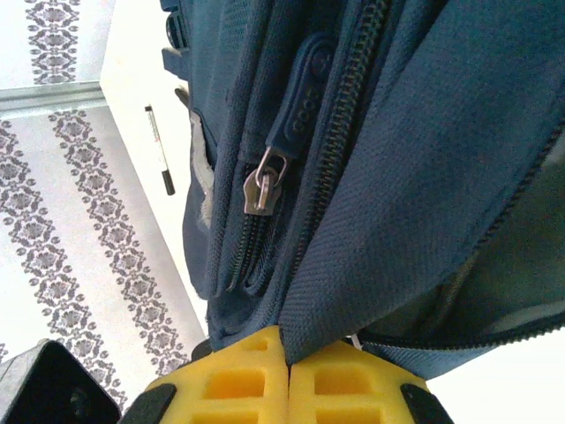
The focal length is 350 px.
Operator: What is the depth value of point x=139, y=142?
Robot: 629 millimetres
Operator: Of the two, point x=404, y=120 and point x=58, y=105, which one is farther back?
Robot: point x=58, y=105
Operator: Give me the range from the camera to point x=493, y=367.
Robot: 232 millimetres
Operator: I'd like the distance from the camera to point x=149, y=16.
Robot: 437 millimetres
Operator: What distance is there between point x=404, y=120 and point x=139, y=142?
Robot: 631 millimetres
